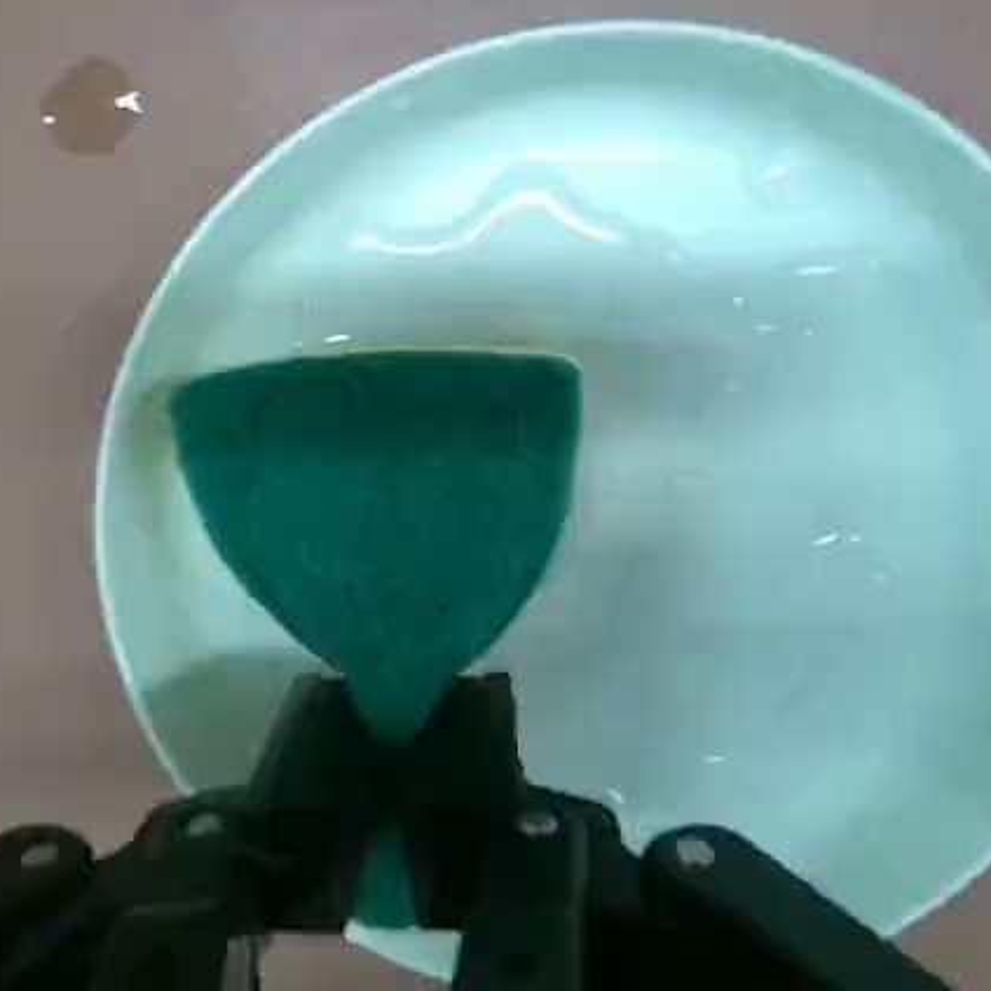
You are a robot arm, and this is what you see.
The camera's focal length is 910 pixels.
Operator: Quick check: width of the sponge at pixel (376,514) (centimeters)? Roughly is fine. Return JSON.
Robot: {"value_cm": 5}
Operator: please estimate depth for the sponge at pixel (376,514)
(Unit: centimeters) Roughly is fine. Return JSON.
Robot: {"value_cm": 13}
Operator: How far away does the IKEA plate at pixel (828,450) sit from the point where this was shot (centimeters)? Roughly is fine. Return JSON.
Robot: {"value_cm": 17}
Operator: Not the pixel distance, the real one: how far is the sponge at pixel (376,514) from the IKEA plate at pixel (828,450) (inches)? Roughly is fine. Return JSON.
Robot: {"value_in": 4}
